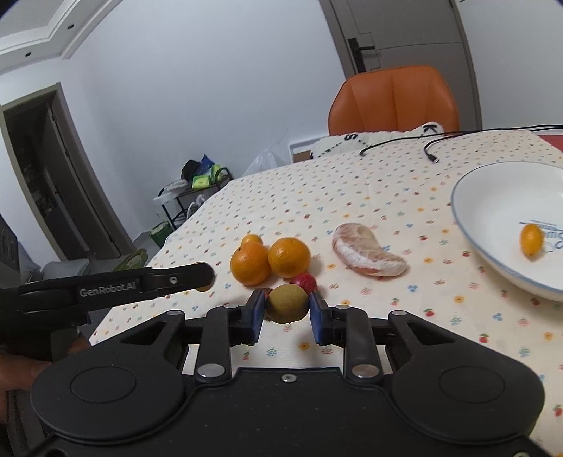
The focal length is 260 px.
depth reading for the spot at pixel (x=73, y=185): 6.6 feet
distance camera to the spot at pixel (x=277, y=157): 5.5 feet
the spot at pixel (x=282, y=126) distance to camera: 5.5 feet
